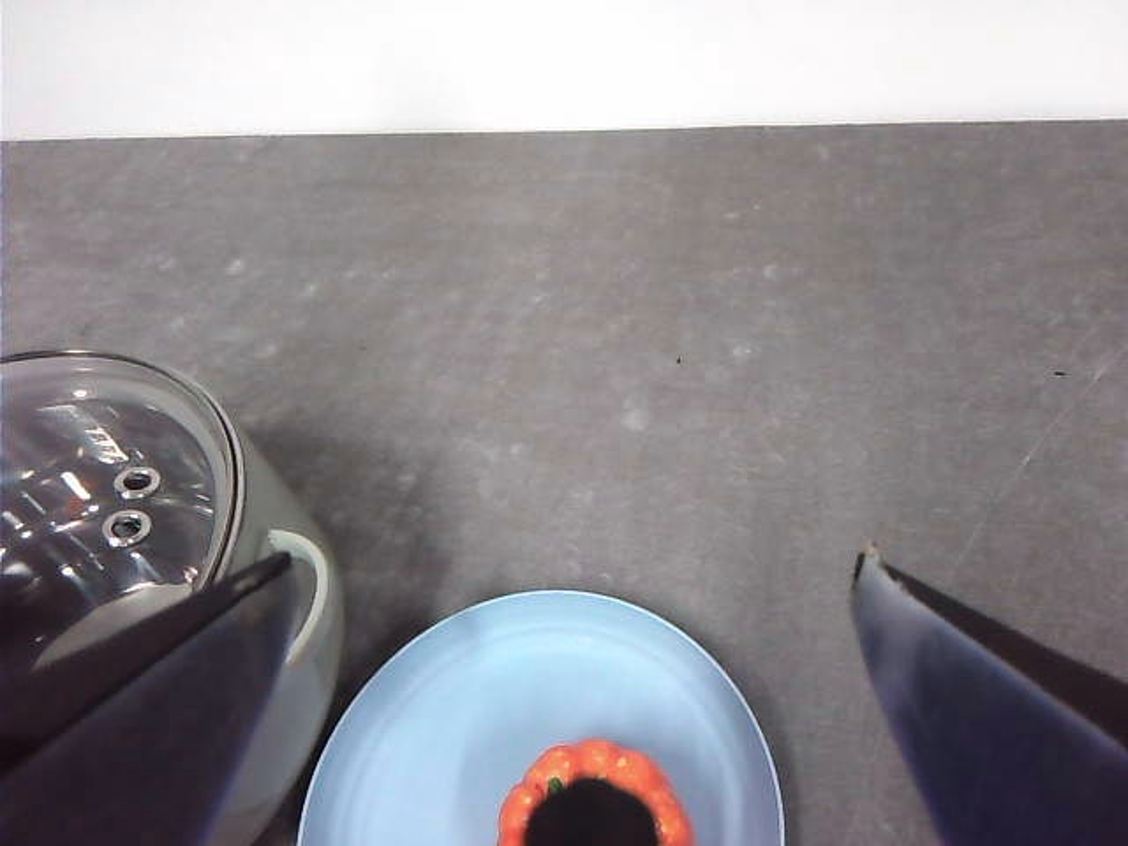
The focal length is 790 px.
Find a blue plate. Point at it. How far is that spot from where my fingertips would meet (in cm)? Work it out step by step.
Where the fingertips would meet: at (577, 573), depth ≈ 13.4 cm
Blue plate: at (522, 674), depth ≈ 38.5 cm
Ahead = object depth - fingertip depth = 38.5 - 13.4 = 25.1 cm
Right of the fingertips ≈ -2.7 cm
Down from the fingertips ≈ 9.7 cm
Distance = √(ahead² + right² + down²) = √(25.1² + (-2.7)² + 9.7²) = 27.0 cm
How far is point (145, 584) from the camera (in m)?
0.435
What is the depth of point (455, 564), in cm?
43.5
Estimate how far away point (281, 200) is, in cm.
69.4
